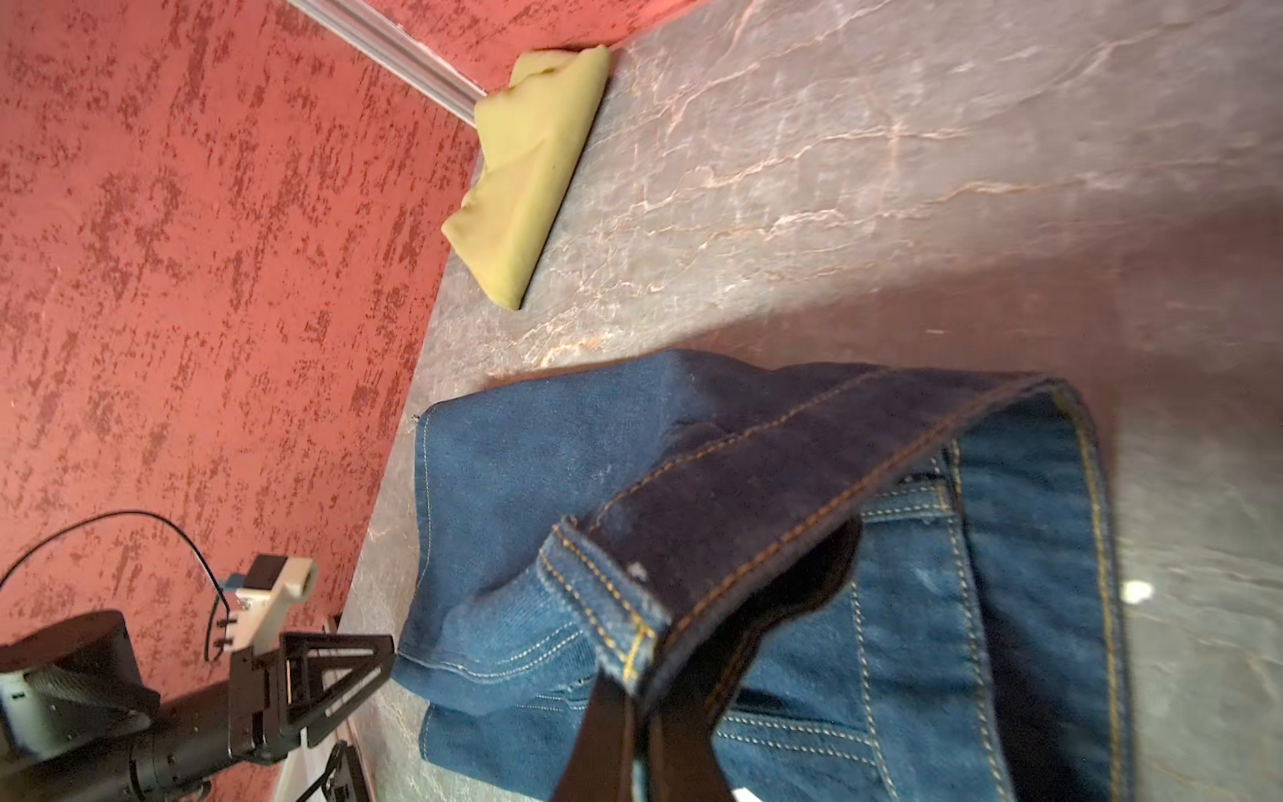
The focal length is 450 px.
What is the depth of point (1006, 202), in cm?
17.9
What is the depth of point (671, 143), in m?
0.332
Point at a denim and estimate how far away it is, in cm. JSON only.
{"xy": [973, 661], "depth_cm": 14.4}
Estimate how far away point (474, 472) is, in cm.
38.8
